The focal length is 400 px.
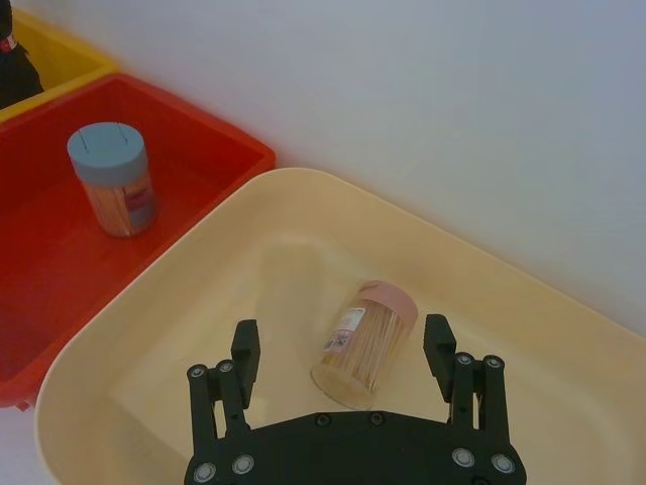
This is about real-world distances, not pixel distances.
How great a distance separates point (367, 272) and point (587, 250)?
16.2 cm

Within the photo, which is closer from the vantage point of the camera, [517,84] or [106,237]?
[517,84]

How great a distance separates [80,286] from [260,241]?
13.9 centimetres

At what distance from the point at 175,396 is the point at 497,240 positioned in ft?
0.830

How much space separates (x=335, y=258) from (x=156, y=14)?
0.825ft

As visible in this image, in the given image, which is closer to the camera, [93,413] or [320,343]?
[93,413]

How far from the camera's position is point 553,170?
0.243m

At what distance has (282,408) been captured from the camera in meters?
0.270

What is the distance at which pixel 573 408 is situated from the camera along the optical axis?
29.9 cm

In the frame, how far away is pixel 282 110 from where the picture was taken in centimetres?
32.6

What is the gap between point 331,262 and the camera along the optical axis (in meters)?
0.345

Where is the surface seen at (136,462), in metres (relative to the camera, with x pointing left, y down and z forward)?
(0.111, 0.130, 0.232)

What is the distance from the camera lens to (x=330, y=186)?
30.9 centimetres

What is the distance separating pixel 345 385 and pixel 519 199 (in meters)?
0.171

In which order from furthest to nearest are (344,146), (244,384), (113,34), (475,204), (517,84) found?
(113,34), (344,146), (475,204), (517,84), (244,384)

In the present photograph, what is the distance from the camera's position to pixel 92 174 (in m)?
0.267

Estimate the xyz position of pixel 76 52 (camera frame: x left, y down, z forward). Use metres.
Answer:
(0.228, -0.175, 0.360)

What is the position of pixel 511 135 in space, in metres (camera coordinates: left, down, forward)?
(-0.115, -0.066, 0.243)

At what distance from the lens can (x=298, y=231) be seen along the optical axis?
1.140 ft

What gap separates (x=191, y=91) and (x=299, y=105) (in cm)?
11.2

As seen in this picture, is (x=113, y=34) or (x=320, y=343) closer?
(x=320, y=343)

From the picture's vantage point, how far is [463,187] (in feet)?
0.933

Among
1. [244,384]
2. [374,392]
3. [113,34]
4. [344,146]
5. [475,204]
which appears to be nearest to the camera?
[244,384]
